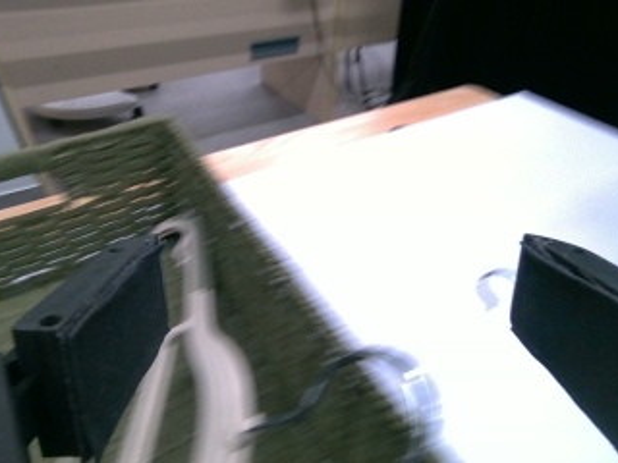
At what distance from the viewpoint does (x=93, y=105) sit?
165.9 centimetres

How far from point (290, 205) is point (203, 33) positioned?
1.163 m

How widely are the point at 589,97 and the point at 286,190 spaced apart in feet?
3.037

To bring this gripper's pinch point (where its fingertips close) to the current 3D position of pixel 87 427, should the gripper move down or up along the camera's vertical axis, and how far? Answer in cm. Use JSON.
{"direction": "down", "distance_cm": 2.4}

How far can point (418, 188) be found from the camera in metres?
0.483

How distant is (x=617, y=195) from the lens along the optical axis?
1.627 feet

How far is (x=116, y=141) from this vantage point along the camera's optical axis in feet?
1.014

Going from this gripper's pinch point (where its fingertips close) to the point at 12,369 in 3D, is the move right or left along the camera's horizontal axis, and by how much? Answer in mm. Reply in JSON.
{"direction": "left", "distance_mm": 50}

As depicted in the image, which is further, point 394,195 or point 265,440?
point 394,195

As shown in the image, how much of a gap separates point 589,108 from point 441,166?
744mm

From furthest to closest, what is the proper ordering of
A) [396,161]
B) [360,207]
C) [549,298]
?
[396,161], [360,207], [549,298]

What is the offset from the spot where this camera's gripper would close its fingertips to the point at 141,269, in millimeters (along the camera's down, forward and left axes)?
(0, -31, 39)

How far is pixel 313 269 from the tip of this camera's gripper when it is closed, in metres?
0.263

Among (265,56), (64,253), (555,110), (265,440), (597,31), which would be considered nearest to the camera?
(265,440)

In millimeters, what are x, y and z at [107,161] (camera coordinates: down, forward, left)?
(-54, 313, 153)

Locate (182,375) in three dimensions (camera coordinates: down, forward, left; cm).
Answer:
(9.9, 28.5, 8.7)

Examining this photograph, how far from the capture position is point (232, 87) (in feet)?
6.939

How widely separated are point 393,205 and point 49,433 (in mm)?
417

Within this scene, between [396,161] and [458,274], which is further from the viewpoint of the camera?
[396,161]

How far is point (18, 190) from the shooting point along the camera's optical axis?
128.7 cm

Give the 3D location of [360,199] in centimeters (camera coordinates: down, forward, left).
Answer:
(-3.5, 45.9, -5.5)

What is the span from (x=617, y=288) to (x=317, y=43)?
5.664ft

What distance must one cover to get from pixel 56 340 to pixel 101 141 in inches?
11.13

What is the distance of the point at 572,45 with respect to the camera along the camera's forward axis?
1.021 meters

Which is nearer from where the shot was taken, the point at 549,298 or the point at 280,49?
the point at 549,298

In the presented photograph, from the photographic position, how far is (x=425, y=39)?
1424mm

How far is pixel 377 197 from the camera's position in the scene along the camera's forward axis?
1.527ft
